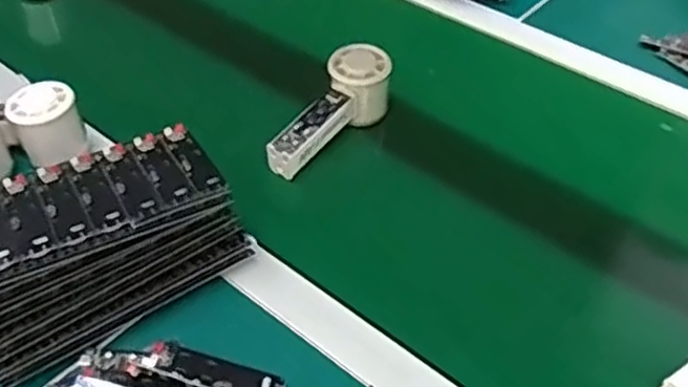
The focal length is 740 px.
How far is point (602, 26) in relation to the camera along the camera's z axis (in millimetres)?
946

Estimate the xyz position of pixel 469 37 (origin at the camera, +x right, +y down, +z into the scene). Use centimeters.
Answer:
(20.5, -25.7, 122.3)

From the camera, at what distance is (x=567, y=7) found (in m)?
0.950

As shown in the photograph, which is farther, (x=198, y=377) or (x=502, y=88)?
(x=502, y=88)

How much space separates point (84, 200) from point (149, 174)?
51 mm

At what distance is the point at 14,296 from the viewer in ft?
1.548

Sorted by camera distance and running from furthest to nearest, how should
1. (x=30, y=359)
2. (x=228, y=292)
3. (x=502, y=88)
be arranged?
1. (x=502, y=88)
2. (x=228, y=292)
3. (x=30, y=359)

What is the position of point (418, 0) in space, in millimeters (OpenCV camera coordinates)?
(96, -250, 959)

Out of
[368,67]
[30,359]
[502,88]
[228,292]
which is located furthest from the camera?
[502,88]

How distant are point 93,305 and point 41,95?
0.711 feet

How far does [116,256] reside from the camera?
501 millimetres

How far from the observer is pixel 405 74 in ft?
4.124

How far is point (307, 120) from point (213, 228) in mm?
159

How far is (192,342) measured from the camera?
1.672 ft

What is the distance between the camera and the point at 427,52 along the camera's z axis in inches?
48.56

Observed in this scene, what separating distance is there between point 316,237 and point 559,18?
48.8cm

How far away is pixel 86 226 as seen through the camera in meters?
0.488

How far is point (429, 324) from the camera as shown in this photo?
0.738 m

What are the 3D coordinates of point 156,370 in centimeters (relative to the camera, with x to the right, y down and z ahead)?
(-12.2, 11.5, 47.2)

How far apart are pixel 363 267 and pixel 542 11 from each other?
459 millimetres

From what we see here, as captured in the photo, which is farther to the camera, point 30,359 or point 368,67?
point 368,67

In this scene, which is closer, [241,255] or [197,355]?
[197,355]

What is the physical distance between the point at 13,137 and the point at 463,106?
0.831 meters
